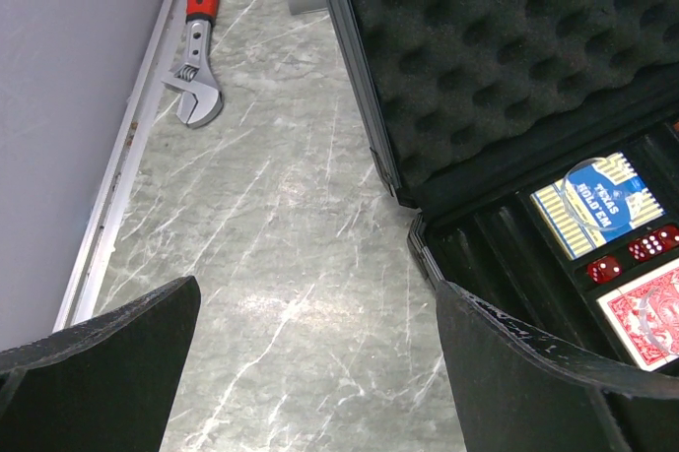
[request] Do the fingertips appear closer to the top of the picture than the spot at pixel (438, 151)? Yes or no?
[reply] No
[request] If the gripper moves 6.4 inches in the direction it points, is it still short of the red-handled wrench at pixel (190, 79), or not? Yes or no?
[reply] Yes
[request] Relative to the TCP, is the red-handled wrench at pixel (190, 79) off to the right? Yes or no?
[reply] No
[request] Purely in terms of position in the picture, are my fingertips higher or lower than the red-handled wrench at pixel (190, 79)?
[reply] Lower
